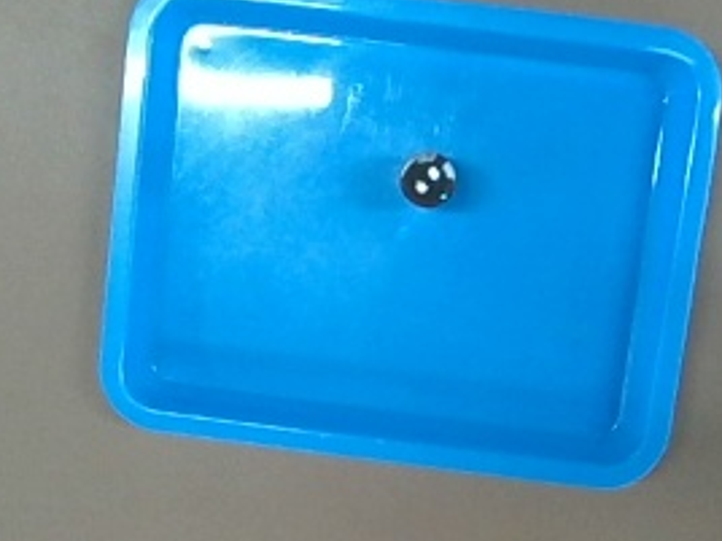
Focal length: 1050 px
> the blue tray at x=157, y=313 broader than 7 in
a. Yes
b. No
a
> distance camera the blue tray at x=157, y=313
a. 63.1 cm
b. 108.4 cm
a
